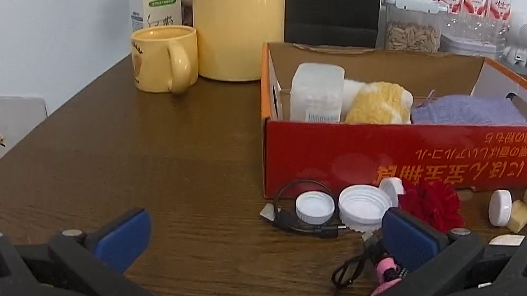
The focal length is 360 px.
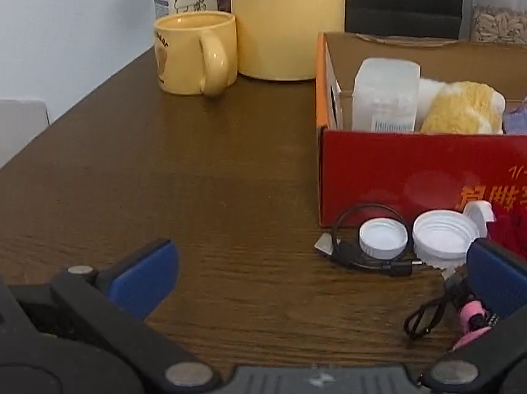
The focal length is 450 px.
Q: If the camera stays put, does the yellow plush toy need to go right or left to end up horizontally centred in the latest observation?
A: left
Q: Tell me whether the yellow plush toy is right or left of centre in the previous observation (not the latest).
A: right
